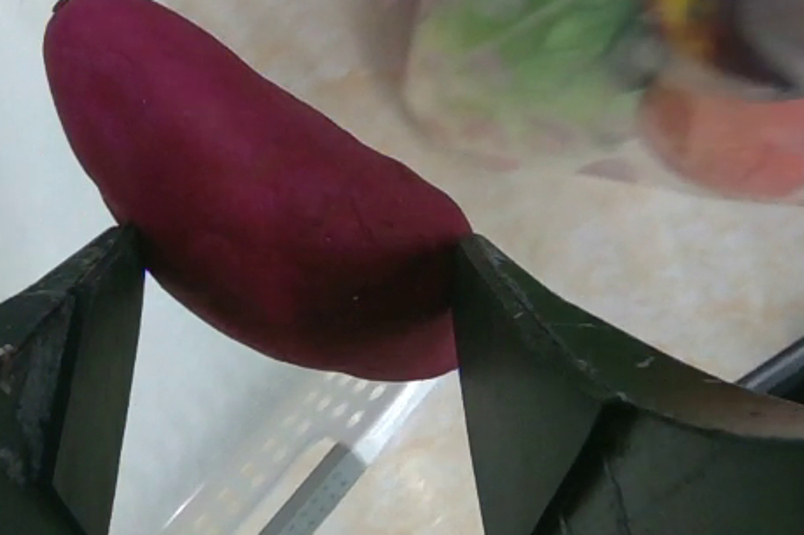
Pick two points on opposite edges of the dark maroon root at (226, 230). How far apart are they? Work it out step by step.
Physical span ≈ 4.6 cm
Edges: (179, 301), (309, 107)
Span in pixels = √((309 − 179)² + (301 − 107)²) = 234 px
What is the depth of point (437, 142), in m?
0.423
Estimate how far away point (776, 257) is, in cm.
49.1
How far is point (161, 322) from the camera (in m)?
0.363
